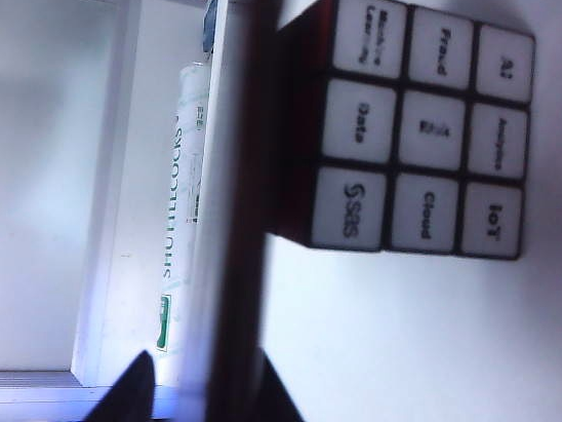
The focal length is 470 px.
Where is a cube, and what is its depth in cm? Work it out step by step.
Pixel: (493, 206)
Edge pixels: (489, 257), (495, 185)
Size in the image = √((495 - 489)² + (257 - 185)²) = 72 px
Real size ≈ 1.7 cm
Depth = focal length × real size / size in the image = 470 × 1.7 / 72 = 11.1 cm
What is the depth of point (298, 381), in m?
0.227
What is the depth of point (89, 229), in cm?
65.5
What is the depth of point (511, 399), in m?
0.115
